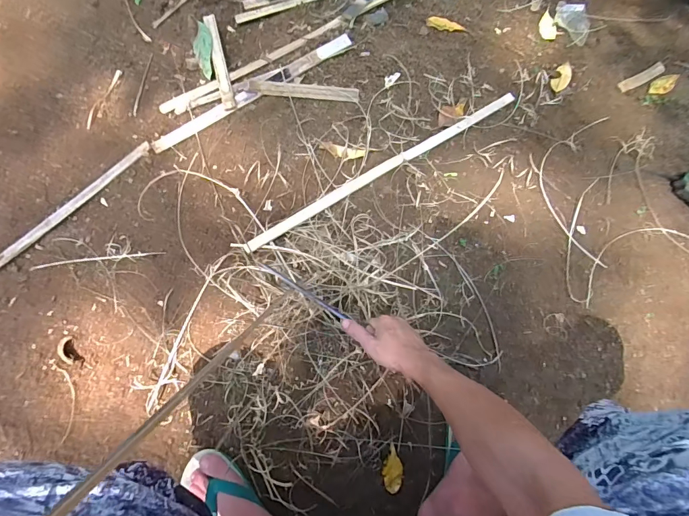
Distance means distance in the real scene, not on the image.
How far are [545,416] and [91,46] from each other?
1.278 meters

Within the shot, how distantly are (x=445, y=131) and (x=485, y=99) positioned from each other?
0.141 meters

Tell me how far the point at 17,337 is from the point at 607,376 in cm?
112.2

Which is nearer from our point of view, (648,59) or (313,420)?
(313,420)

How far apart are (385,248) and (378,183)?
0.496 ft

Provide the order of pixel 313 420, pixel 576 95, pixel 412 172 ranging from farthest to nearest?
pixel 576 95, pixel 412 172, pixel 313 420

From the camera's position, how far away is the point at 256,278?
76.7 cm

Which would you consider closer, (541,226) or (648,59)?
(541,226)

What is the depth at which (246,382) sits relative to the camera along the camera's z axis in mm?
717

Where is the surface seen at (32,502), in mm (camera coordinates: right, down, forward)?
(-263, 206, 328)

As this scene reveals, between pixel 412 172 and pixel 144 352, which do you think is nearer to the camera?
pixel 144 352

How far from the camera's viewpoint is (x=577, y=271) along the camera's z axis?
0.811 metres

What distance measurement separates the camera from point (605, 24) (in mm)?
1053

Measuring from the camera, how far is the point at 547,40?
3.381 feet

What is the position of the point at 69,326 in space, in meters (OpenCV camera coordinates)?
(-0.525, 0.131, 0.744)

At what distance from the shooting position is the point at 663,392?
749 mm

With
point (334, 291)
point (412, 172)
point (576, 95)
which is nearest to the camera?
point (334, 291)

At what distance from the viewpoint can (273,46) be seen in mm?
906

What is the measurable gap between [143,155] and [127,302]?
32.1 centimetres

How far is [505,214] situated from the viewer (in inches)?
33.15

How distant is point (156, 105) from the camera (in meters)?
0.878

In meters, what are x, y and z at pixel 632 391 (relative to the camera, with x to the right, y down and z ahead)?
(0.549, 0.255, 0.743)

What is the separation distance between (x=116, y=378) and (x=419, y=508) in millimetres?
578
